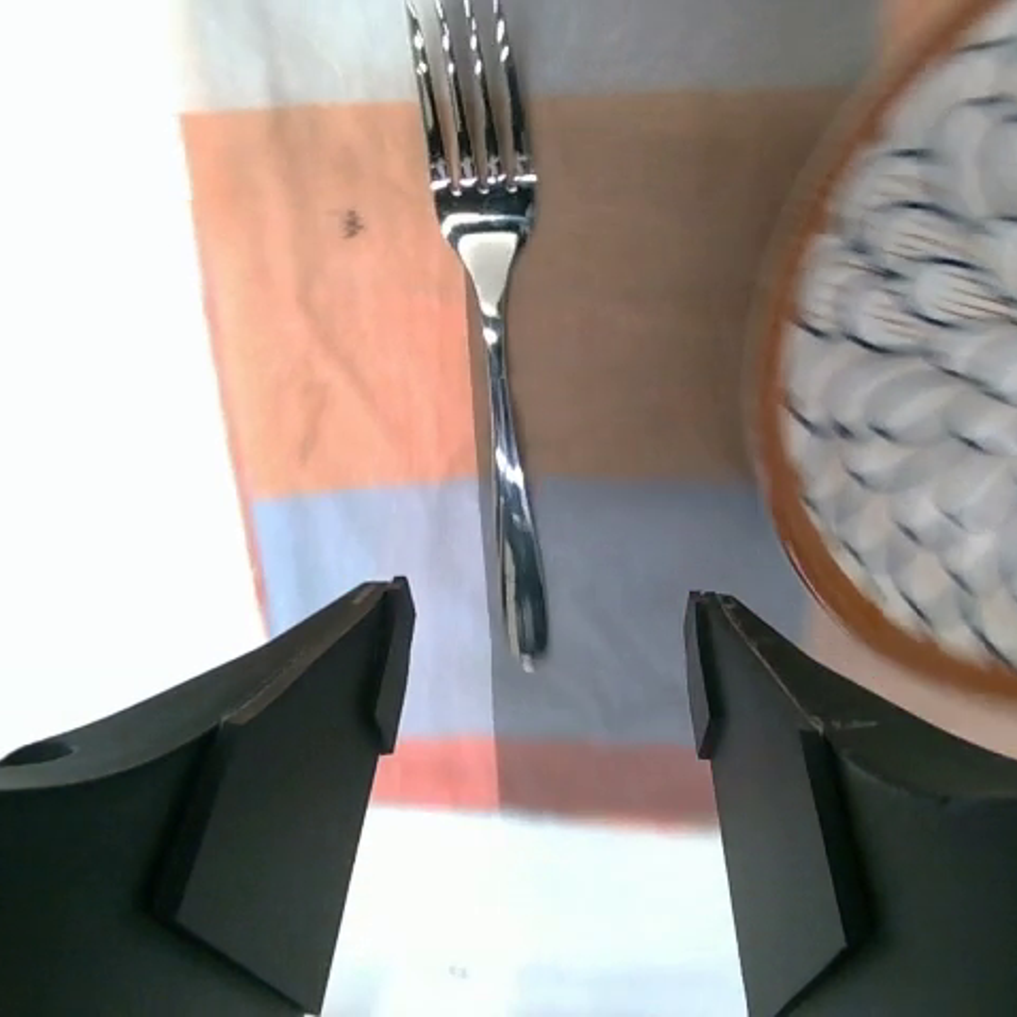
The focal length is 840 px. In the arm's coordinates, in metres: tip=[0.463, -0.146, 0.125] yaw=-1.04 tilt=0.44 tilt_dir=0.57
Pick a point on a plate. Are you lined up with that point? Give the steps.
Plate: pixel (1005, 377)
Spot straight below the gripper: (564, 422)
Gap right in the picture ~ 0.121 m
Gap up in the picture ~ 0.016 m
Picture right, in the arm's axes = (cos(yaw), sin(yaw)) = (cos(-1.04), sin(-1.04)) = (0.506, -0.862)
Picture up, in the arm's axes = (-sin(yaw), cos(yaw)) = (0.862, 0.506)
Move = gap right * picture right + gap up * picture up = 0.121 * (0.506, -0.862) + 0.016 * (0.862, 0.506) = (0.075, -0.096) m
Target = tip + move = (0.463, -0.146) + (0.075, -0.096) = (0.538, -0.242) m
Distance to move = sqrt(0.075**2 + (-0.096)**2) = 0.122 m
Lined up (within 0.02 m)? 0.122 >= 0.02, so no
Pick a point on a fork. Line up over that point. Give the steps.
Fork: pixel (484, 192)
Spot straight below the gripper: (564, 422)
Gap right in the picture ~ -0.020 m
Gap up in the picture ~ 0.062 m
Picture right, in the arm's axes = (cos(yaw), sin(yaw)) = (cos(-1.04), sin(-1.04)) = (0.506, -0.862)
Picture up, in the arm's axes = (-sin(yaw), cos(yaw)) = (0.862, 0.506)
Move = gap right * picture right + gap up * picture up = -0.020 * (0.506, -0.862) + 0.062 * (0.862, 0.506) = (0.043, 0.049) m
Target = tip + move = (0.463, -0.146) + (0.043, 0.049) = (0.506, -0.097) m
Distance to move = sqrt(0.043**2 + 0.049**2) = 0.065 m
Lined up before the move (within 0.02 m)? 0.065 >= 0.02, so no
